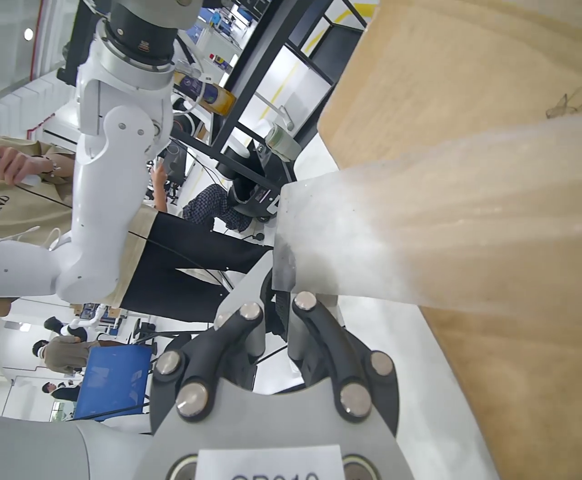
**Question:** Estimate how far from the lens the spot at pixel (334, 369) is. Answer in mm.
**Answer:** 63

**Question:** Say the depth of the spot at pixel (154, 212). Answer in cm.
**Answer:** 67.3

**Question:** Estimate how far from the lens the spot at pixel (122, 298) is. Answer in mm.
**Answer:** 598

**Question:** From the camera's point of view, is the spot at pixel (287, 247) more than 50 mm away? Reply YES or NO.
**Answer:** YES

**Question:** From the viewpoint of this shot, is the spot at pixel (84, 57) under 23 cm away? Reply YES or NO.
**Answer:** NO

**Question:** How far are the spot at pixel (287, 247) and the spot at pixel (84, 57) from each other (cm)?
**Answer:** 59.5

